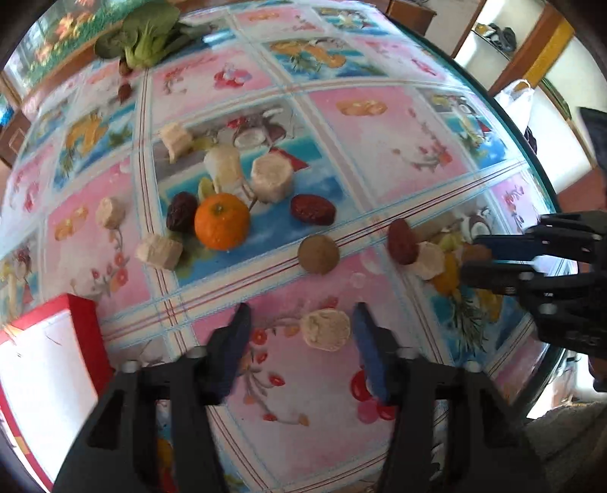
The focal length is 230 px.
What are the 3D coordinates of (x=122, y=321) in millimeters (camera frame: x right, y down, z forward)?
(-119, 47, 117)

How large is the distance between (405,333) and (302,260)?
0.081m

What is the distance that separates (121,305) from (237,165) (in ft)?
0.418

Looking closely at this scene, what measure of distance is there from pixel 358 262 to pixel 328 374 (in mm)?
71

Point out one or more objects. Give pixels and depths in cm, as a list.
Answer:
- pale chunk (326, 329): 12.2 cm

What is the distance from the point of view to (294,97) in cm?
17.9

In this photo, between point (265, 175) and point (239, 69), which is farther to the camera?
point (239, 69)

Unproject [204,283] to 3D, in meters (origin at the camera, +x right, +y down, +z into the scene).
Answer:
(-0.058, 0.020, 0.131)

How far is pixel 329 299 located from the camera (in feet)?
0.442

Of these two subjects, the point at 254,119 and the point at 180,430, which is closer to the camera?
the point at 180,430

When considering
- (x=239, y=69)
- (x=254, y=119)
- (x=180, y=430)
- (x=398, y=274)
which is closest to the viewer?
(x=180, y=430)

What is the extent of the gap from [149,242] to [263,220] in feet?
0.234

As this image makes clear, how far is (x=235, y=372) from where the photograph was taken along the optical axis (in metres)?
0.081

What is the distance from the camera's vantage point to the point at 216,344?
83mm

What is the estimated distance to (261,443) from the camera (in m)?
0.105

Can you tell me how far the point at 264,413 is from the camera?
0.112m

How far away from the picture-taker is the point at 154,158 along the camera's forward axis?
15.1 centimetres

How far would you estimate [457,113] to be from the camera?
21.0 centimetres
